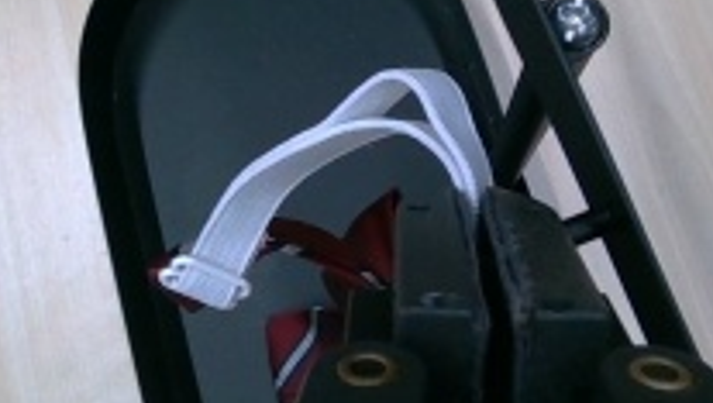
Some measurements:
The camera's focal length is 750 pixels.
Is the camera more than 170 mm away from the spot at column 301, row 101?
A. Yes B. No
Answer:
A.
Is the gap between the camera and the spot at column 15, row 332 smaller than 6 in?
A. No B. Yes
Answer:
A.
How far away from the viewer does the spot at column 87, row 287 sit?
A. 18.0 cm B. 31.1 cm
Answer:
B.
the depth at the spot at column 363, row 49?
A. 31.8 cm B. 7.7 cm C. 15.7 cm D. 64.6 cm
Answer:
A.
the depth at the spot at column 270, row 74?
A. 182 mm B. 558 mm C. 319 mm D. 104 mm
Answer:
C.
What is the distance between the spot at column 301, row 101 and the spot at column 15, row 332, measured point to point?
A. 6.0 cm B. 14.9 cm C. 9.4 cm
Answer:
B.
